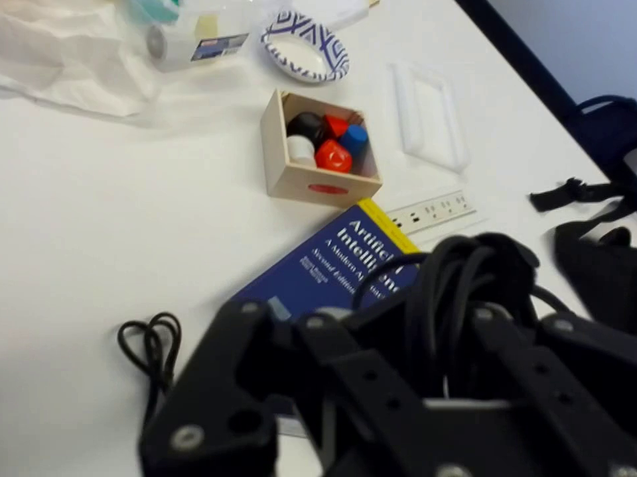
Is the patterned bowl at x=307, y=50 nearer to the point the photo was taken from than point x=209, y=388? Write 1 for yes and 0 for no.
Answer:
0
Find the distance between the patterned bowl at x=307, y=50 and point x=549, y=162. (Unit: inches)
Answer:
21.8 inches
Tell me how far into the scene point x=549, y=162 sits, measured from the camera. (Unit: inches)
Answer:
39.3 inches
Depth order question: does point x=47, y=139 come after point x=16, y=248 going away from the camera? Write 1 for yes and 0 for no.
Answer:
1
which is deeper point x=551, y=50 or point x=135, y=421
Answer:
point x=551, y=50
